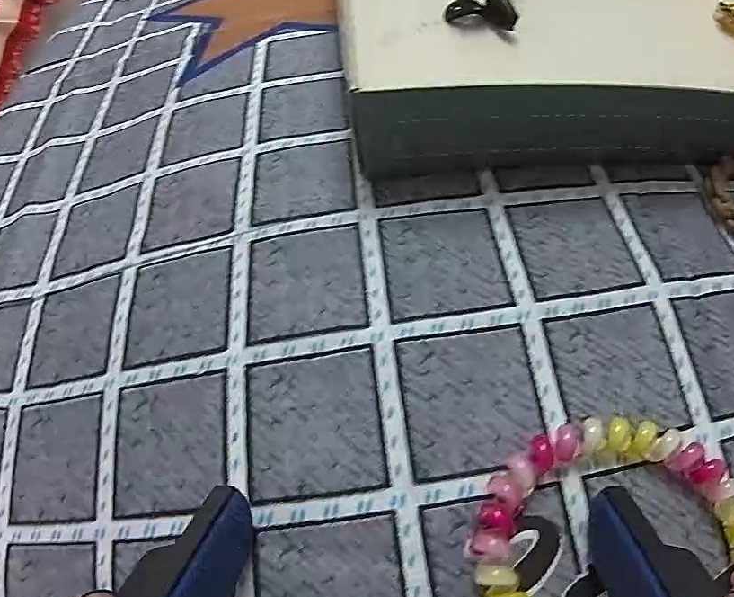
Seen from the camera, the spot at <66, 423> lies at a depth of 5.6 in.
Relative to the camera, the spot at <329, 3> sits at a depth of 10.3 in.
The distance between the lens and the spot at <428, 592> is 4.2 in.
